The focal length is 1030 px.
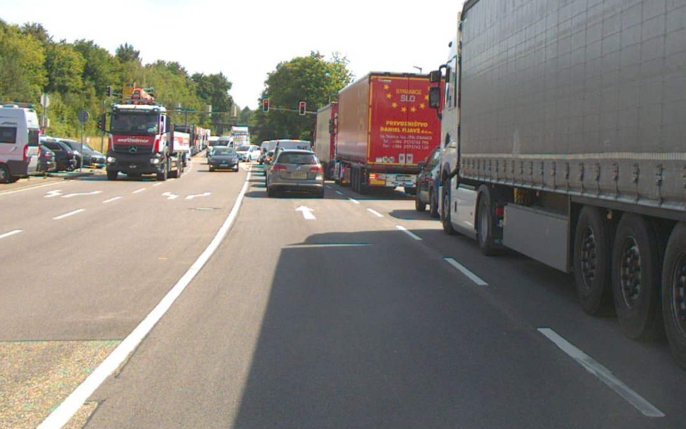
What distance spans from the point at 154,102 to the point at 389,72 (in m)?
16.1

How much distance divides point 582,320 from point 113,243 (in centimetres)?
936

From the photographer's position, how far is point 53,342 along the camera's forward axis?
8.29 meters

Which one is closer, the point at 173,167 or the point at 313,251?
the point at 313,251

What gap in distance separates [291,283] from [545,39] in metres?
4.02

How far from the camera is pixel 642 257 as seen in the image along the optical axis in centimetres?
845

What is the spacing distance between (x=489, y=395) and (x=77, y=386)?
265cm

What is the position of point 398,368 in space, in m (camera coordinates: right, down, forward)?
(0.39, 1.04, 7.34)

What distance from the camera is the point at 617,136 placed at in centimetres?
883

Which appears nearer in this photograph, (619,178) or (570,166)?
(619,178)

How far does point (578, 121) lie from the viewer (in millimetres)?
10154

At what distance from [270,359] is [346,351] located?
0.67 m

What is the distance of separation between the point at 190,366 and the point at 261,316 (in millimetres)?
2253

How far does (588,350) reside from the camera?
8094 mm

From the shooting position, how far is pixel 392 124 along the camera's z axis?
3360 cm

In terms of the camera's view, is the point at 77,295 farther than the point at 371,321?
Yes

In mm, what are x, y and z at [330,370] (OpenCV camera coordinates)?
(-84, 1040, 7298)

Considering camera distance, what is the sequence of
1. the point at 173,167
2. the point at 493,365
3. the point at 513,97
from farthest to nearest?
the point at 173,167 → the point at 513,97 → the point at 493,365

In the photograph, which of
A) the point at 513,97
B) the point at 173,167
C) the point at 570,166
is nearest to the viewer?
the point at 570,166

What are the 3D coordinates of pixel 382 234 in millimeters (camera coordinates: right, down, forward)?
(722, 353, 18889)

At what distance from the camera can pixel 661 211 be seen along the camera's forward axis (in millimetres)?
7787

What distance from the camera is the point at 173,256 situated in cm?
1480

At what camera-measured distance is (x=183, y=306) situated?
10.2 metres
